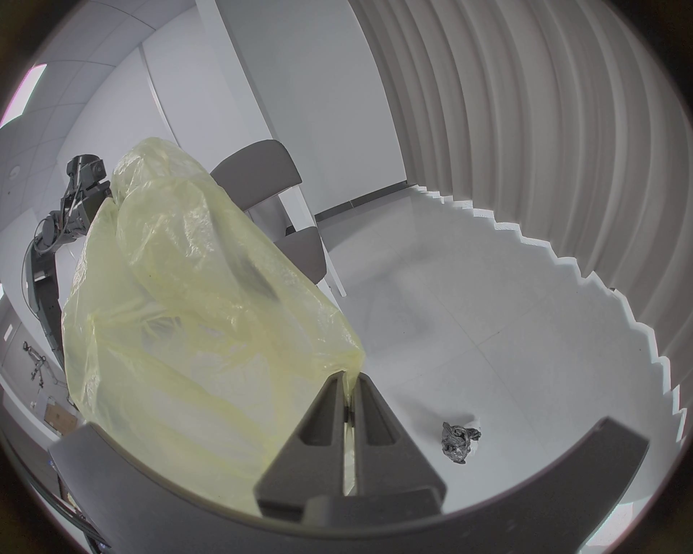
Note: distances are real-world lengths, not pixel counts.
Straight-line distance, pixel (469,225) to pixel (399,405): 115 centimeters.
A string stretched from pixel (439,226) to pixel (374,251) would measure 50 centimeters.
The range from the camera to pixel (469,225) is 109 centimeters.
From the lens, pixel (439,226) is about 119 centimeters away.
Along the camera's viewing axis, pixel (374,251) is 121 centimeters out.
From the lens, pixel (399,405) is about 52 centimeters away.
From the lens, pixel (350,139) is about 156 centimeters away.
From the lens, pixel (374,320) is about 81 centimeters away.
